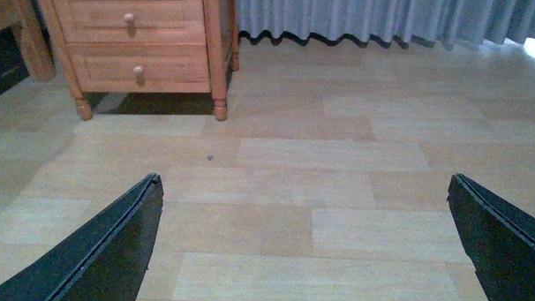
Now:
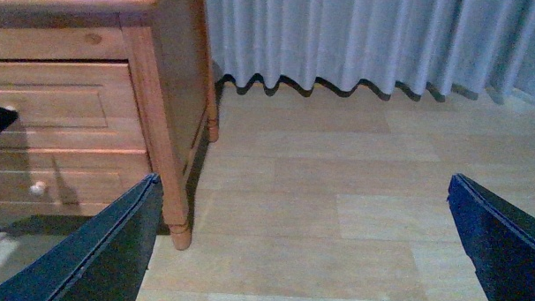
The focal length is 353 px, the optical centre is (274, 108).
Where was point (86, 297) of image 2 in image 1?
on the gripper
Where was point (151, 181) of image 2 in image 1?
on the gripper
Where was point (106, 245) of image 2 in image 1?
on the gripper
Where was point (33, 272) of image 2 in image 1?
on the gripper
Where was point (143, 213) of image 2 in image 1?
on the gripper
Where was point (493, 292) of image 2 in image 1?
on the gripper
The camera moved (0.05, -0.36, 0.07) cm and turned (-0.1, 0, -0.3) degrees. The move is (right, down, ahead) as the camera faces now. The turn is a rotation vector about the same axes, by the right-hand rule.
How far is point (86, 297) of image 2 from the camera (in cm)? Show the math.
Match in image 1: it moves with the camera, so can't triangulate
Depth by eye ~ 6.8 cm
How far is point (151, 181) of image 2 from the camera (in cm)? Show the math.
Match in image 1: it moves with the camera, so can't triangulate
Depth by eye ~ 9.4 cm
